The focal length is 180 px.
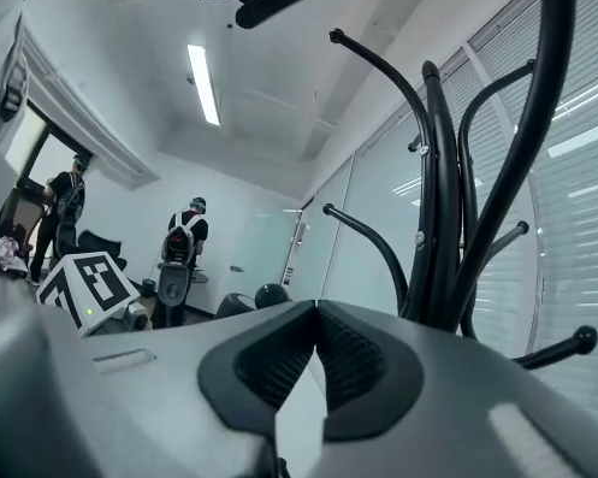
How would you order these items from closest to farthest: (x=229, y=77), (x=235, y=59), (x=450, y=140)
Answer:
(x=450, y=140) < (x=235, y=59) < (x=229, y=77)

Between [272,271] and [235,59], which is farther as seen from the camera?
[272,271]

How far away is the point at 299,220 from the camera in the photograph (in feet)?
12.48

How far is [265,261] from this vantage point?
353.2cm

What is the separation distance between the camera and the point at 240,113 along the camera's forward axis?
3.02m

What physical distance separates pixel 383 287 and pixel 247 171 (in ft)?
12.07

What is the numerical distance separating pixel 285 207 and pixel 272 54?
8.960ft

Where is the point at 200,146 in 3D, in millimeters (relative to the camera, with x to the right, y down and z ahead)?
(-2294, -2021, 3590)

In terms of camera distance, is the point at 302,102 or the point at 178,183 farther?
the point at 178,183

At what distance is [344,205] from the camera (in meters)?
1.56

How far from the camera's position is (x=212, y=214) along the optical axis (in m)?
3.45

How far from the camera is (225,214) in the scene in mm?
3500

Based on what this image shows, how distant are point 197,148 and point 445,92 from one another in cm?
447.2

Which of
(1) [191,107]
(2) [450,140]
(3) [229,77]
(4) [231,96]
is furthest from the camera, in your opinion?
(1) [191,107]

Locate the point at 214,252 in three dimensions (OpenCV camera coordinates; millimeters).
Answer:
(-1589, 272, 3355)

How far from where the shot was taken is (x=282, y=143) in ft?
12.18

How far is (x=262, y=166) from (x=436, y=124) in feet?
13.23

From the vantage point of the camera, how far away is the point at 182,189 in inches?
134.08

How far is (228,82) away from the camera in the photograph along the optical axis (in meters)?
2.32

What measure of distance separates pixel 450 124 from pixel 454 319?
22.9 cm

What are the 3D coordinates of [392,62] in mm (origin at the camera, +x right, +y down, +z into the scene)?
(907, -1756, 1160)

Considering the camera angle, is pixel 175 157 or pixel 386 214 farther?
pixel 175 157

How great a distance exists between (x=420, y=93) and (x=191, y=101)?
405.9cm
